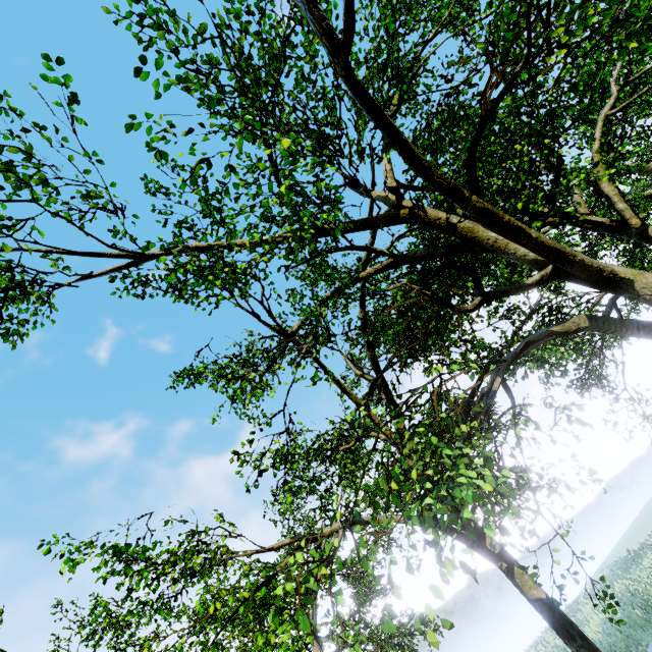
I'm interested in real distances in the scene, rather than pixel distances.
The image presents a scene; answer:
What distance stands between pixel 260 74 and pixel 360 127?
3.69 meters

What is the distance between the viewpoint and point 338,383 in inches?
473

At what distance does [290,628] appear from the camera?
7012 millimetres

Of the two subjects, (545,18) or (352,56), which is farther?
(352,56)

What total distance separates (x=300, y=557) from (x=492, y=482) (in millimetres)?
2757

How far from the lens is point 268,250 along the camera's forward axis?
20.5 feet

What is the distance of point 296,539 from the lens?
9.54 m

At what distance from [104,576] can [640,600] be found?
94.2ft

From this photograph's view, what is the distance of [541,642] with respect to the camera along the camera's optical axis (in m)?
31.7

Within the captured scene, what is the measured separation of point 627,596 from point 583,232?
80.1ft

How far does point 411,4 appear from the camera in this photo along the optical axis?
36.1ft

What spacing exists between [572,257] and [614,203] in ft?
19.6

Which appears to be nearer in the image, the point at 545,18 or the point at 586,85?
the point at 545,18

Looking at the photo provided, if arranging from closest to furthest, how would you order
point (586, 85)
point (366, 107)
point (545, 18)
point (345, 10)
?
point (345, 10) → point (366, 107) → point (545, 18) → point (586, 85)

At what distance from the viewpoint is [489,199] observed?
31.7ft

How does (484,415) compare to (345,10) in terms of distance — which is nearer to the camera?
(345,10)

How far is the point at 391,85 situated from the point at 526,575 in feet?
47.2

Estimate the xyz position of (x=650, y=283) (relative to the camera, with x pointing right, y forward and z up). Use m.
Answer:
(4.80, 4.82, 0.63)

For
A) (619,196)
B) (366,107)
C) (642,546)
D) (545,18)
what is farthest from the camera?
(642,546)

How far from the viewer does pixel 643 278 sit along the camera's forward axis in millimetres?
4930

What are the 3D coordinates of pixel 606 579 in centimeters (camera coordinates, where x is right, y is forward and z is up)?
(2803, 3256, -2529)

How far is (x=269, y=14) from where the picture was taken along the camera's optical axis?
6523mm

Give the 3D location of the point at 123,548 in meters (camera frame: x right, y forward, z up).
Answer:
(-5.00, 8.05, -5.50)
